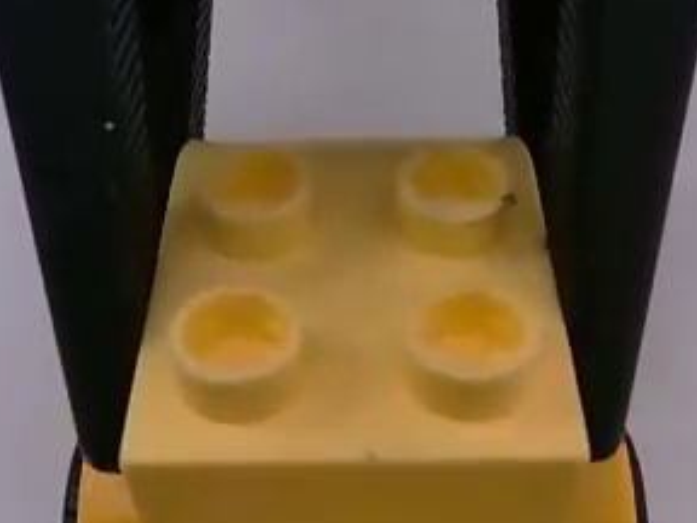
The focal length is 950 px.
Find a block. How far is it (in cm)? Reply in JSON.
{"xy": [354, 417], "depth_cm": 7.0}
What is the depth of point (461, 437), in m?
0.068
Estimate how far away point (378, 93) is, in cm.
19.4
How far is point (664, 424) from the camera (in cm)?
13.8
